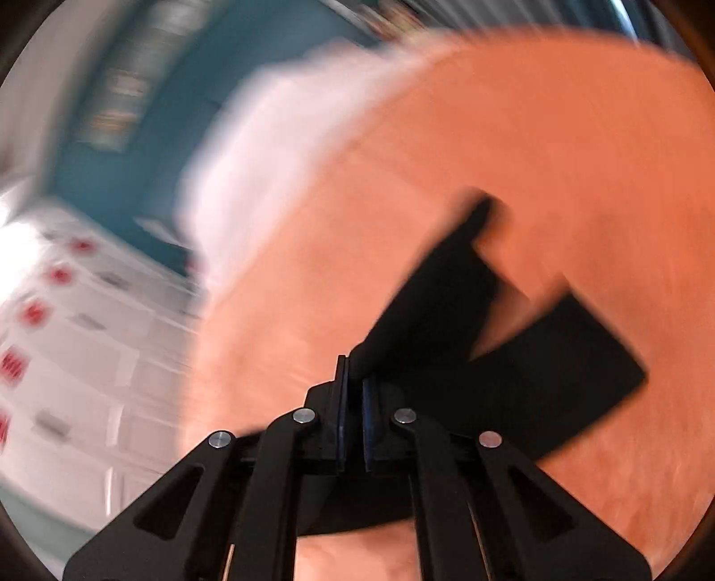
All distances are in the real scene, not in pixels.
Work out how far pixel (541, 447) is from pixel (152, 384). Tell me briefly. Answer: Somewhere around 2009mm.
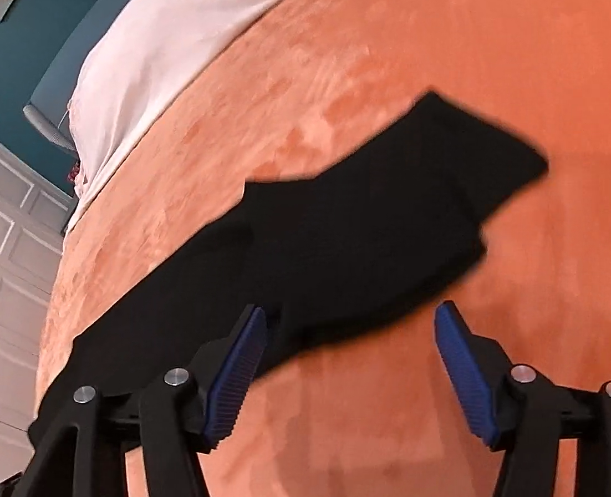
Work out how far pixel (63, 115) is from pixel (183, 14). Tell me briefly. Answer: Somewhere around 1357mm.
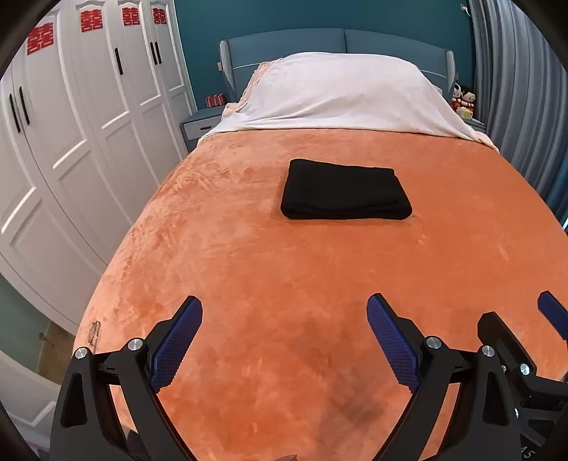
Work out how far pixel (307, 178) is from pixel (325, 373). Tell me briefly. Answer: Somewhere around 456mm.
